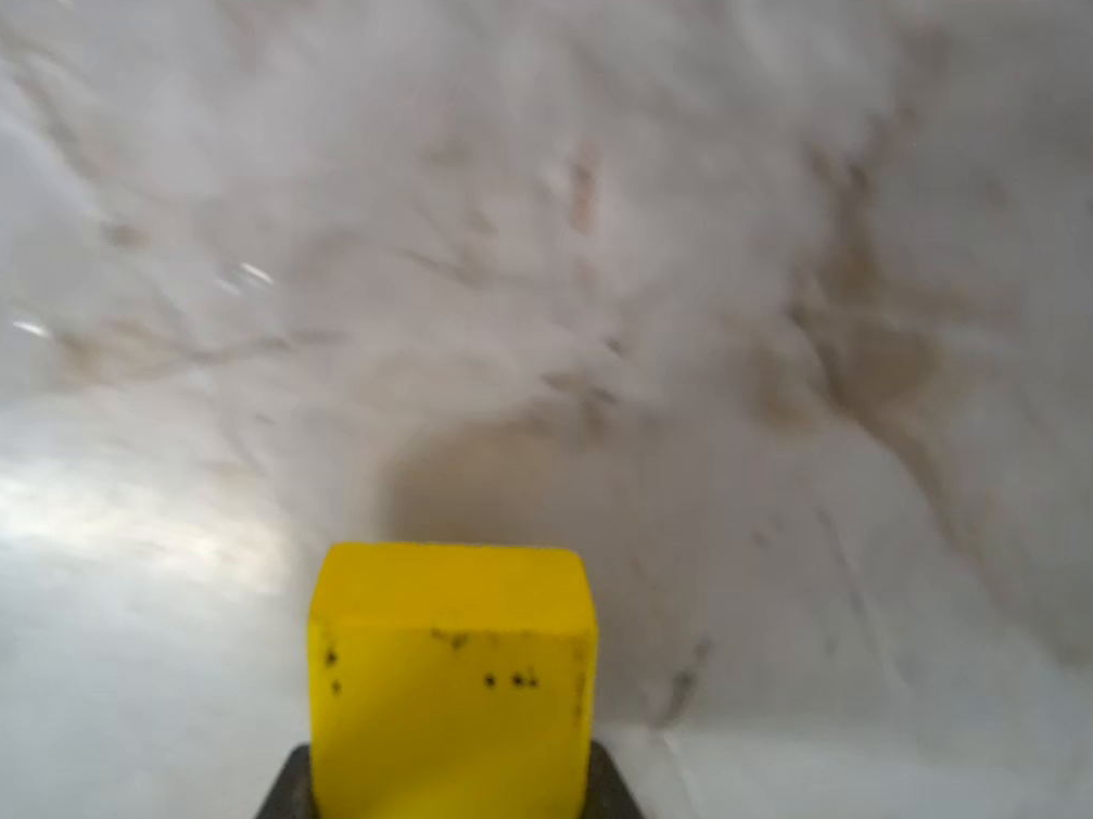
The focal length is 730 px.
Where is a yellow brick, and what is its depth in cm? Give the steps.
Position in the image: (454, 635)
Endpoints: (315, 785), (584, 785)
Apparent size = 584 − 315 = 269 px
Real size ≈ 2.9 cm
Distance = focal length × real size / apparent size = 730 × 2.9 / 269 = 7.9 cm
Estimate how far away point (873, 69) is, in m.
0.079
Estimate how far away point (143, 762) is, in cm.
10.8
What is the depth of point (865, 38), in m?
0.079
